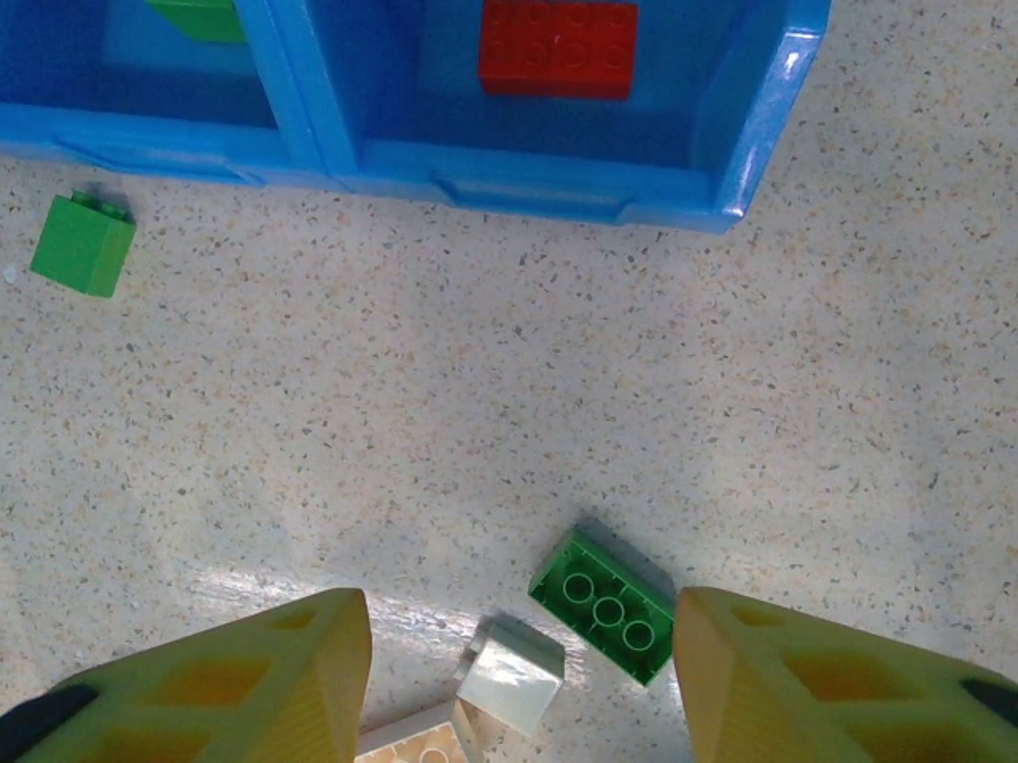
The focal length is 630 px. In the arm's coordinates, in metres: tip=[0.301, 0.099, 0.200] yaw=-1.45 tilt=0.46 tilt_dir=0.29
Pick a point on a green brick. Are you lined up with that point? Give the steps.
Green brick: pixel (621, 615)
Spot straight below the gripper: (554, 460)
Error right in the picture ≈ 0.028 m
Error up in the picture ≈ -0.064 m
Picture right, in the arm's axes = (cos(yaw), sin(yaw)) = (cos(-1.45), sin(-1.45)) = (0.121, -0.993)
Picture up, in the arm's axes = (-sin(yaw), cos(yaw)) = (0.993, 0.121)
Move = error right × picture right + error up × picture up = 0.028 × (0.121, -0.993) + (-0.064) × (0.993, 0.121) = (-0.060, -0.036) m
New position = tip + move = (0.301, 0.099) + (-0.060, -0.036) = (0.241, 0.063) m
Length of the move = √((-0.060)² + (-0.036)²) = 0.070 m
Lined up (within 0.02 m)? 0.070 ≥ 0.02, so no
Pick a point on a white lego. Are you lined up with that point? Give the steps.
White lego: pixel (514, 676)
Spot straight below the gripper: (554, 460)
Error right in the picture ≈ -0.018 m
Error up in the picture ≈ -0.093 m
Picture right, in the arm's axes = (cos(yaw), sin(yaw)) = (cos(-1.45), sin(-1.45)) = (0.121, -0.993)
Picture up, in the arm's axes = (-sin(yaw), cos(yaw)) = (0.993, 0.121)
Move = error right × picture right + error up × picture up = -0.018 × (0.121, -0.993) + (-0.093) × (0.993, 0.121) = (-0.095, 0.007) m
New position = tip + move = (0.301, 0.099) + (-0.095, 0.007) = (0.206, 0.106) m
Length of the move = √((-0.095)² + 0.007²) = 0.095 m
Lined up (within 0.02 m)? 0.095 ≥ 0.02, so no
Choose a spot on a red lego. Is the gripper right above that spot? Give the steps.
Red lego: pixel (543, 48)
Spot straight below the gripper: (554, 460)
Error right in the picture ≈ 0.000 m
Error up in the picture ≈ 0.171 m
Picture right, in the arm's axes = (cos(yaw), sin(yaw)) = (cos(-1.45), sin(-1.45)) = (0.121, -0.993)
Picture up, in the arm's axes = (-sin(yaw), cos(yaw)) = (0.993, 0.121)
Move = error right × picture right + error up × picture up = 0.000 × (0.121, -0.993) + 0.171 × (0.993, 0.121) = (0.170, 0.021) m
New position = tip + move = (0.301, 0.099) + (0.170, 0.021) = (0.471, 0.120) m
Length of the move = √(0.170² + 0.021²) = 0.171 m
Lined up (within 0.02 m)? 0.171 ≥ 0.02, so no
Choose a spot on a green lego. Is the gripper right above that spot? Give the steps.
Green lego: pixel (86, 237)
Spot straight below the gripper: (554, 460)
Error right in the picture ≈ -0.212 m
Error up in the picture ≈ 0.105 m
Picture right, in the arm's axes = (cos(yaw), sin(yaw)) = (cos(-1.45), sin(-1.45)) = (0.121, -0.993)
Picture up, in the arm's axes = (-sin(yaw), cos(yaw)) = (0.993, 0.121)
Move = error right × picture right + error up × picture up = -0.212 × (0.121, -0.993) + 0.105 × (0.993, 0.121) = (0.079, 0.223) m
New position = tip + move = (0.301, 0.099) + (0.079, 0.223) = (0.380, 0.322) m
Length of the move = √(0.079² + 0.223²) = 0.237 m
Lined up (within 0.02 m)? 0.237 ≥ 0.02, so no
